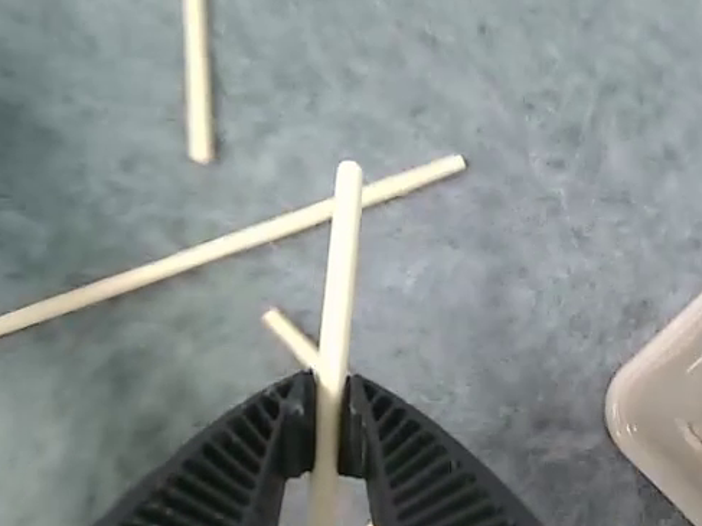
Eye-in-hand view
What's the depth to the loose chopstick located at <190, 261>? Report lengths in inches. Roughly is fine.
~8 in
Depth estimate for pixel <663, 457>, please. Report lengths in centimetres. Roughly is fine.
~18 cm
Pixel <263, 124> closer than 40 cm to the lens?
Yes
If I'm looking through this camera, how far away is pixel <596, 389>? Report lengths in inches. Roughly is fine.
~8 in
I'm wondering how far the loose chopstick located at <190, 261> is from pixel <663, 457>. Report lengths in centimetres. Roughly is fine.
~15 cm
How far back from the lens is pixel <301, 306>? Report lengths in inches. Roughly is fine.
~8 in
